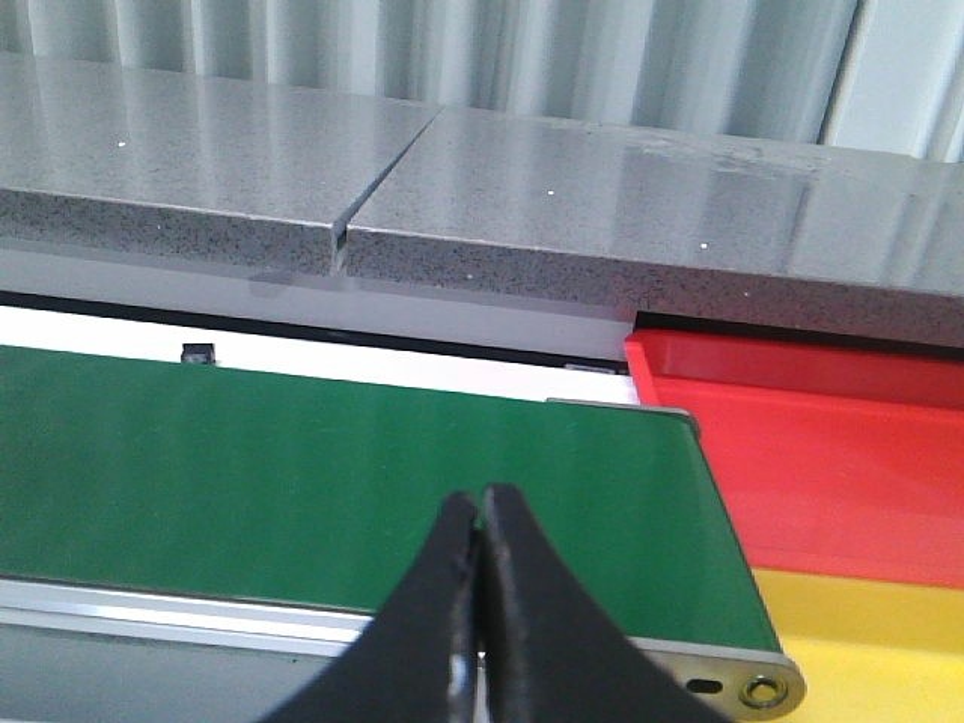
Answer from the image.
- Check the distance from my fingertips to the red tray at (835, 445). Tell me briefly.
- Measured from the fingertips, the red tray at (835, 445) is 44 cm away.
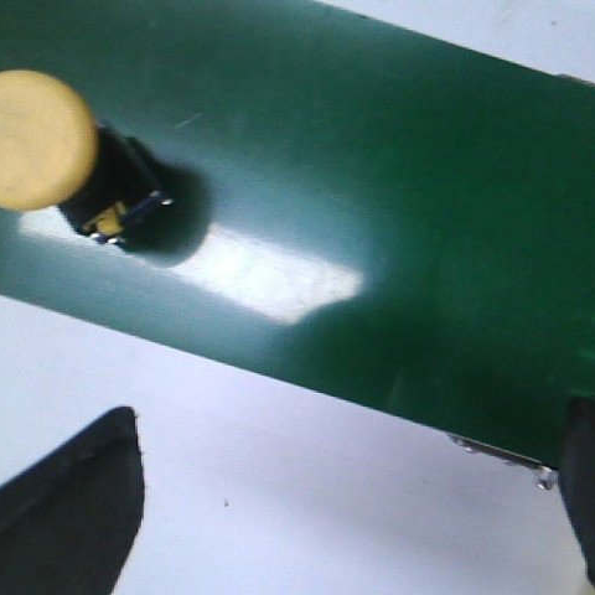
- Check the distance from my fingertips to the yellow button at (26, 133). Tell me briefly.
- Measured from the fingertips, the yellow button at (26, 133) is 12 cm away.
